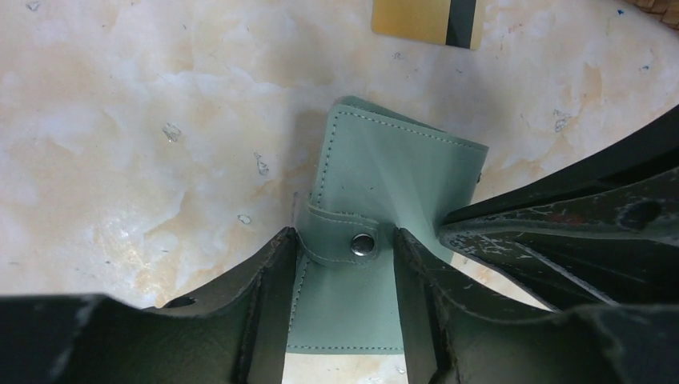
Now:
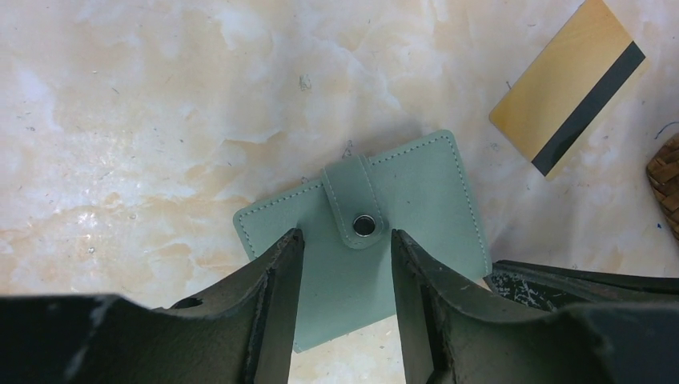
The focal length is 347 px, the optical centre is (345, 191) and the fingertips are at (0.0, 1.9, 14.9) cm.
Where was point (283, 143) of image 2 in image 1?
[197, 200]
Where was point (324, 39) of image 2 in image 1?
[156, 78]
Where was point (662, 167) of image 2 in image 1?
out of view
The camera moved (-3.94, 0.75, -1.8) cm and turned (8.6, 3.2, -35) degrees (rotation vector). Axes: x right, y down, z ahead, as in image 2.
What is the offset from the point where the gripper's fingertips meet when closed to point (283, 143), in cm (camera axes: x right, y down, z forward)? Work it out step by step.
Match in image 1: (197, 200)
Lens distortion: small
Without the rotation = (197, 200) rotated by (-8.6, -3.2, 35) degrees = (182, 155)
Parallax in x = 182 - 283 = -101 px
Pixels from centre = 182 - 345 = -163 px
Depth = (focal length * move right - pixels from centre * move ahead) / parallax = (347 * (-3.94) - (-163) * (-1.8)) / (-101) = (-1367.18 - 293.4) / (-101) = -1660.58 / (-101) = 16.4 cm
Right of the camera = (x - centre x) * depth / focal length = (283 - 345) * 16.4 / 347 = -2.9 cm
Down from the camera = (y - centre y) * depth / focal length = (143 - 191) * 16.4 / 347 = -2.3 cm
From the fingertips = (right, down, depth) - fingertips = (-2.9, -2.3, 16.4) - (0.0, 1.9, 14.9) = (-2.9, -4.2, 1.5) cm
Between the fingers? no
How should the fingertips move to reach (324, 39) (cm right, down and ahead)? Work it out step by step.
Match in image 1: (156, 78)
Lens distortion: small
Without the rotation = (156, 78) rotated by (-8.6, -3.2, 35) degrees = (225, 39)
Parallax in x = 225 - 324 = -99 px
Pixels from centre = 225 - 345 = -120 px
Depth = (focal length * move right - pixels from centre * move ahead) / parallax = (347 * (-3.94) - (-120) * (-1.8)) / (-99) = (-1367.18 - 216) / (-99) = -1583.18 / (-99) = 16.0 cm
Right of the camera = (x - centre x) * depth / focal length = (324 - 345) * 16.0 / 347 = -1.0 cm
Down from the camera = (y - centre y) * depth / focal length = (39 - 191) * 16.0 / 347 = -7.0 cm
From the fingertips = (right, down, depth) - fingertips = (-1.0, -7.0, 16.0) - (0.0, 1.9, 14.9) = (-1.0, -8.9, 1.1) cm
Between the fingers? no
